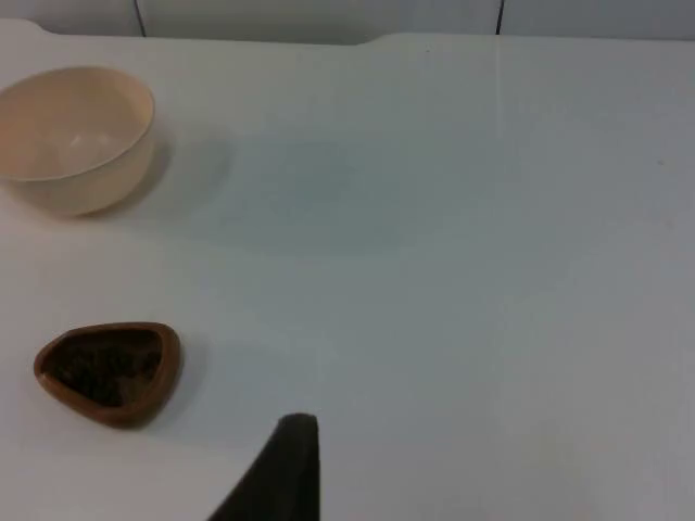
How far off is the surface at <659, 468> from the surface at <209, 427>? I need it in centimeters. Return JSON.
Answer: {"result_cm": 27.7}
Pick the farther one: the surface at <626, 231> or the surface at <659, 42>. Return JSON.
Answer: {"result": "surface at <659, 42>"}
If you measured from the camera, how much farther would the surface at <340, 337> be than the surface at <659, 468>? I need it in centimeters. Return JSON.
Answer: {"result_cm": 6.9}
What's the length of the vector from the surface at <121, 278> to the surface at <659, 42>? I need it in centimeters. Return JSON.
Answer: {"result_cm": 59.0}
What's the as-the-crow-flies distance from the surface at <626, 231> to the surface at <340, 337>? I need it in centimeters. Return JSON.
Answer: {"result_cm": 24.5}
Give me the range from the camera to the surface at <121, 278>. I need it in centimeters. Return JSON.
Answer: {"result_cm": 51.0}
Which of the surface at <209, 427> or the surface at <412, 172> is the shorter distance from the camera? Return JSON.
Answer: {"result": "surface at <209, 427>"}
